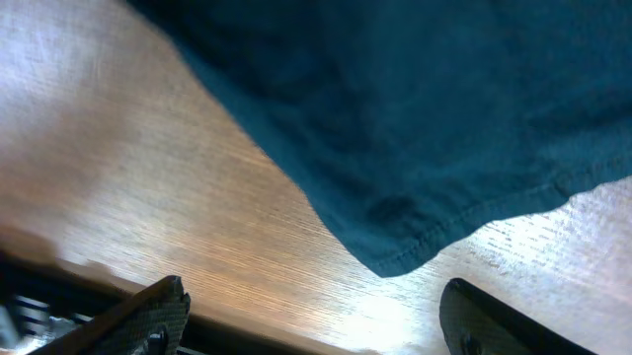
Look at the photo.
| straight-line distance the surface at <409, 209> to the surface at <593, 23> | 89 mm |
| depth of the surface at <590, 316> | 170 mm |
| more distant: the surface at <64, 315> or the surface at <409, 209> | the surface at <64, 315> |
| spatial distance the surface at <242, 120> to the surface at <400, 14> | 70 mm |
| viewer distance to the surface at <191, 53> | 122 mm |
